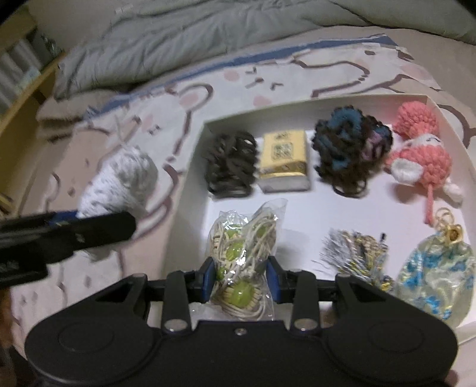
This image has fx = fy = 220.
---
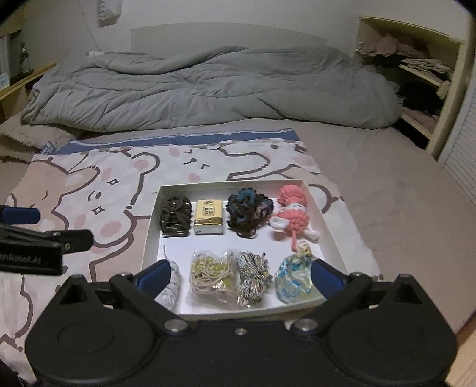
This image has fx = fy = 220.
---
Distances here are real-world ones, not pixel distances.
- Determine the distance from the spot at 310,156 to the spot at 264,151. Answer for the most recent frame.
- About 14.2cm
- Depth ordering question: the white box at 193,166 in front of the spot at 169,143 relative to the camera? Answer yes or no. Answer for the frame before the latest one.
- Yes
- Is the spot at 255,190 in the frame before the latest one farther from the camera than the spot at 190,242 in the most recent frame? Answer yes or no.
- No
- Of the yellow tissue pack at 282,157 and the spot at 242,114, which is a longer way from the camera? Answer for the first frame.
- The spot at 242,114
